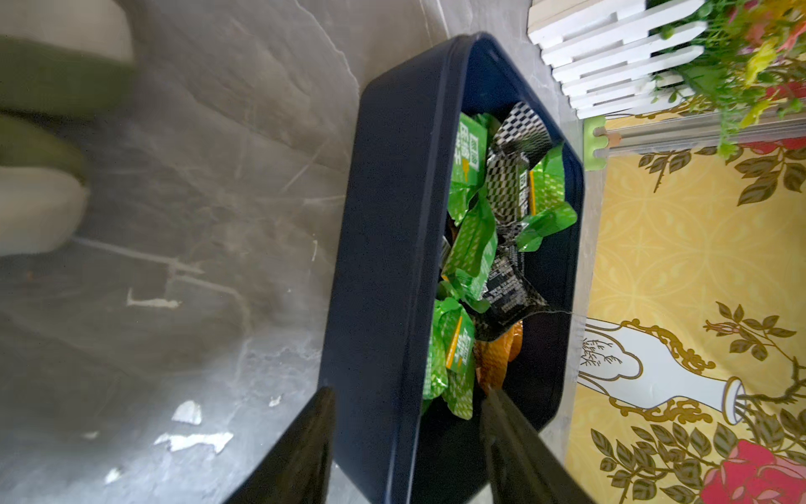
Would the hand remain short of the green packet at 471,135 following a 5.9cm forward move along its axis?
yep
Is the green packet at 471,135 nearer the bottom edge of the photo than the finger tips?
nope
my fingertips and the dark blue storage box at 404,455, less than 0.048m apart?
yep
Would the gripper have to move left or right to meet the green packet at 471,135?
right
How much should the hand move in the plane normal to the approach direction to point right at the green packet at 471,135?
3.6cm to the right, then 6.9cm up
